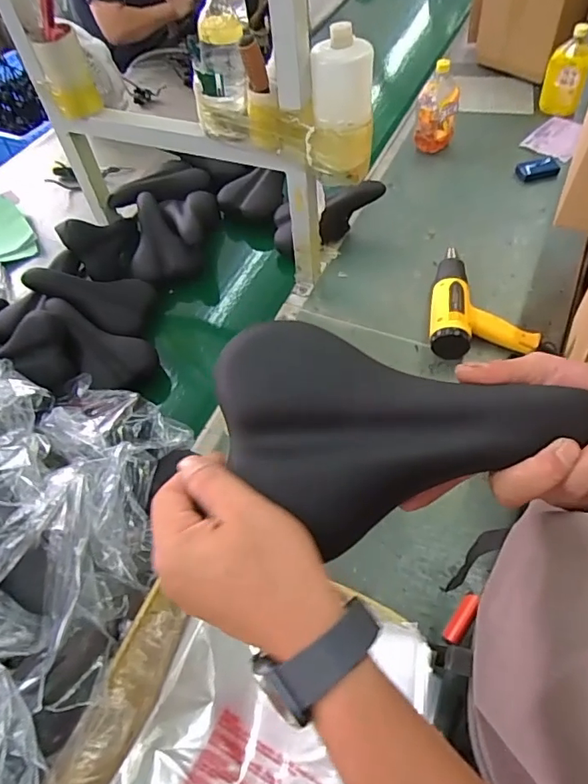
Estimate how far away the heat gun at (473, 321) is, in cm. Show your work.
Opposite edges: (444, 256), (538, 350)
Actual size ≈ 25.9 cm
Apparent size = sqrt((538 - 444)^2 + (350 - 256)^2) = 133 px
Focal length ≈ 520 px
Depth = focal length * actual size / apparent size = 520 * 25.9 / 133 = 101.3 cm
